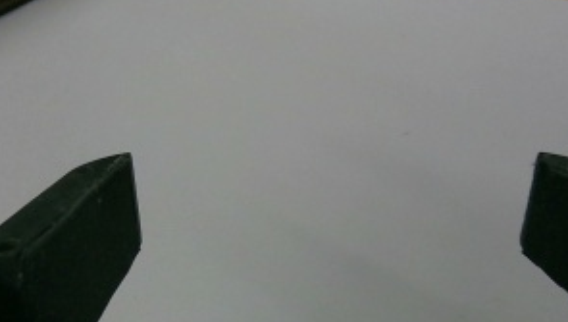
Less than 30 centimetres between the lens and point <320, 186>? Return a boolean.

True

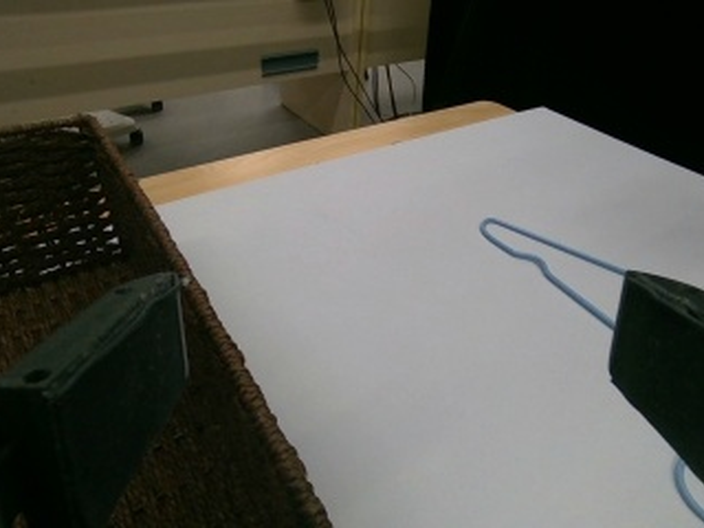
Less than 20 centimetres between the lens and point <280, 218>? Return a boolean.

False

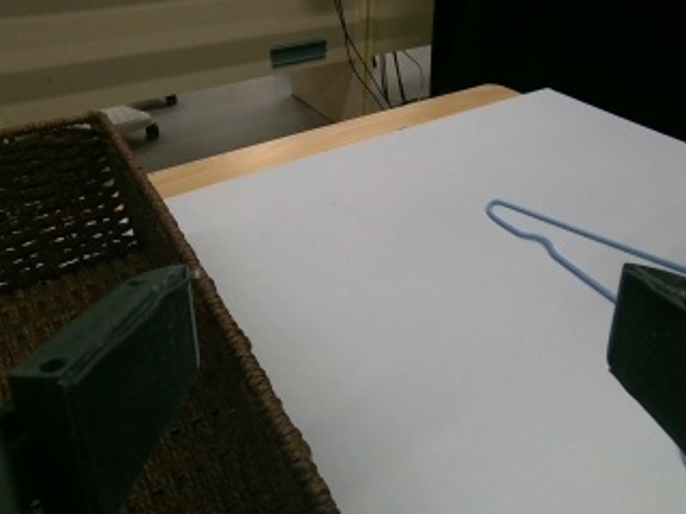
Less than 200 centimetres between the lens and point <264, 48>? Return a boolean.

True

